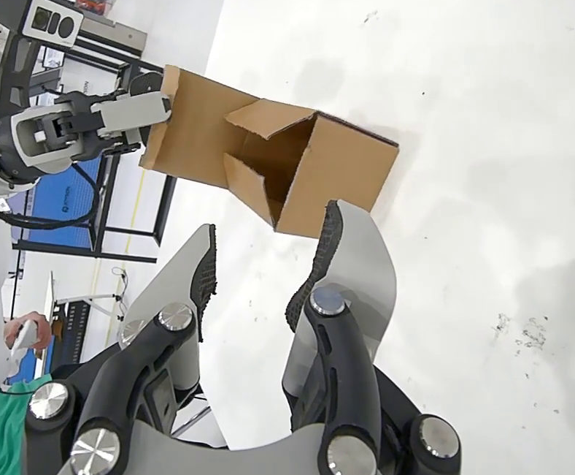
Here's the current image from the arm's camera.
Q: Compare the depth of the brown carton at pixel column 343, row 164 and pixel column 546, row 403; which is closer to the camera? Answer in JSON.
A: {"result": "pixel column 546, row 403"}
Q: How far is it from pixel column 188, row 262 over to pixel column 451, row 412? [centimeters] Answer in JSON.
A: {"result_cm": 19.6}
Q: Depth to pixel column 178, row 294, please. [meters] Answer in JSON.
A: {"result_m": 0.095}
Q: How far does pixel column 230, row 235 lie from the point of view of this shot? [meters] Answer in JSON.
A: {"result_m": 0.469}
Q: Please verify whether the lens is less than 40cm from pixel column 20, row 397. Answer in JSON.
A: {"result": false}
